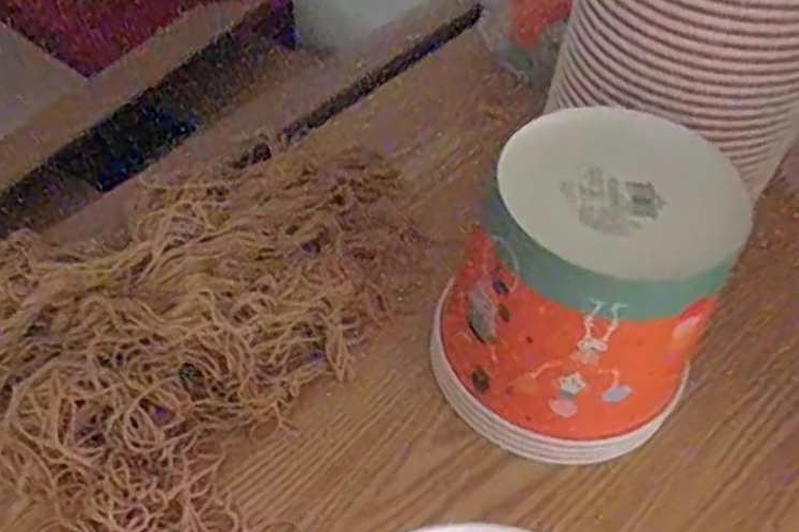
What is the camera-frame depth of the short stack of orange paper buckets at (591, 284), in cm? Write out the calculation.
Edge pixels: (660, 116), (517, 456)
Physical span parallel to the image plane ~ 21.2 cm
Apparent span = sqrt((660 - 517)**2 + (456 - 116)**2) = 369 px
Focal length ~ 760 px
Depth = focal length * physical span / apparent span = 760 * 21.2 / 369 = 43.7 cm
